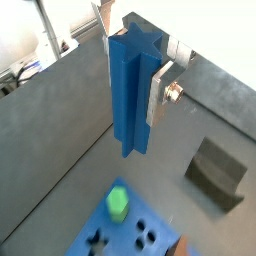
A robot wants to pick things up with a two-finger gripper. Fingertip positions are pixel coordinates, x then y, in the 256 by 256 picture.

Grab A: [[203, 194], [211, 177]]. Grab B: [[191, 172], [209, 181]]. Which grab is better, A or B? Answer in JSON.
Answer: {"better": "A", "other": "too_narrow"}

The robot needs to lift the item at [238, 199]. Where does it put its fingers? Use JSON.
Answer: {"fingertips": [[201, 192], [203, 166]]}

